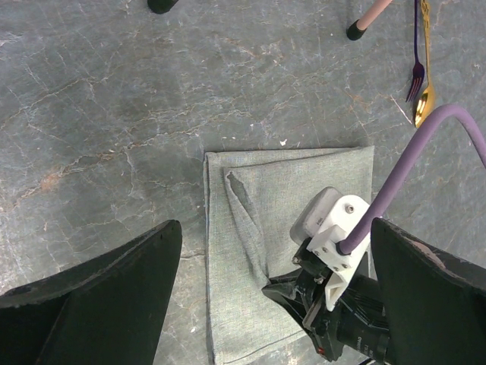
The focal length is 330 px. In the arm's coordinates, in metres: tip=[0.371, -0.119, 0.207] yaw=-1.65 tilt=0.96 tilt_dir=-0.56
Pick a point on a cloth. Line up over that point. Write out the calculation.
Cloth: at (263, 184)
Spot straight below the gripper: (161, 192)
Gap right in the image ≈ 0.114 m
Gap up in the image ≈ 0.002 m
Image right, in the arm's axes = (cos(yaw), sin(yaw)) = (cos(-1.65), sin(-1.65)) = (-0.079, -0.997)
Image up, in the arm's axes = (-sin(yaw), cos(yaw)) = (0.997, -0.079)
Move = gap right * image right + gap up * image up = 0.114 * (-0.079, -0.997) + 0.002 * (0.997, -0.079) = (-0.007, -0.114) m
Goal = tip + move = (0.371, -0.119) + (-0.007, -0.114) = (0.364, -0.233) m
Length of the move = sqrt((-0.007)^2 + (-0.114)^2) = 0.114 m
Lined up before moving (within 0.02 m)? 0.114 >= 0.02, so no
